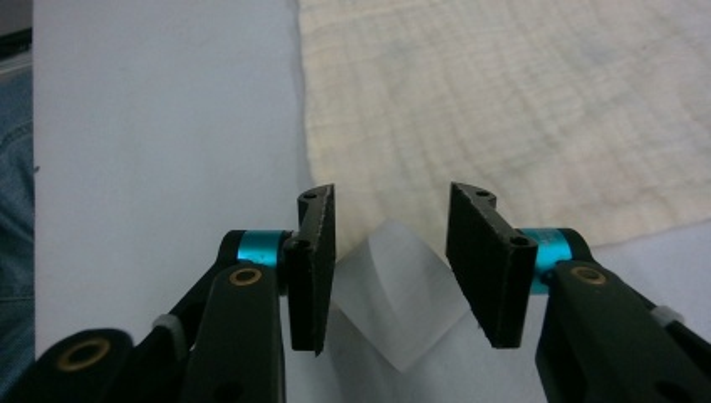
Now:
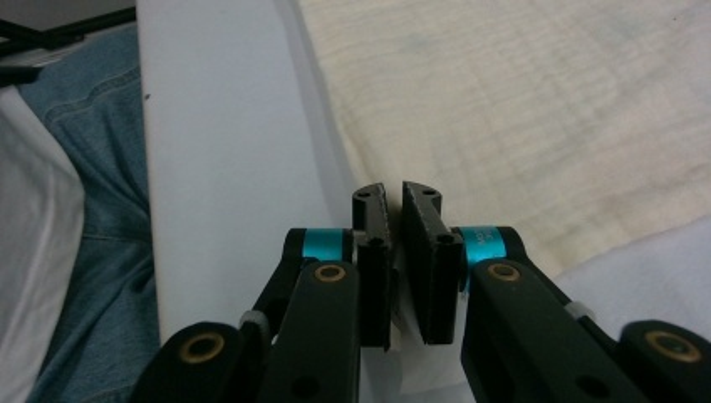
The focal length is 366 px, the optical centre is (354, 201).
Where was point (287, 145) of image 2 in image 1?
[176, 225]
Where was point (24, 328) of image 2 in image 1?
out of view
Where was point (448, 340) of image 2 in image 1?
on the gripper
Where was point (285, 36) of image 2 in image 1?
[182, 98]
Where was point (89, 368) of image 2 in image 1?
out of view
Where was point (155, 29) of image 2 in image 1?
[48, 90]
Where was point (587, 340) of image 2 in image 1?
on the gripper
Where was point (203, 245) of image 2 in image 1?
hidden
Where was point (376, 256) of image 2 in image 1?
on the gripper
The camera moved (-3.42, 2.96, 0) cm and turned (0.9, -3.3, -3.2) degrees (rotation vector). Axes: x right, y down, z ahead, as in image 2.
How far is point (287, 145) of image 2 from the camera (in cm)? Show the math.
Match in image 1: (176, 225)
Lens distortion: small
Without the rotation = (176, 225) rotated by (-0.9, 3.3, 3.2) degrees = (200, 221)
Disparity in x = 200 - 287 = -87 px
Pixels from centre = 200 - 354 = -154 px
Depth = (focal length · move right - pixels from centre · move ahead) / disparity = (366 · (-3.42) - (-154) · 0) / (-87) = (-1251.72 - 0) / (-87) = -1251.72 / (-87) = 14.4 cm
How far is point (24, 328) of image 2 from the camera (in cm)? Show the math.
Match in image 1: out of view, so can't triangulate
Depth by eye ≈ 19.3 cm
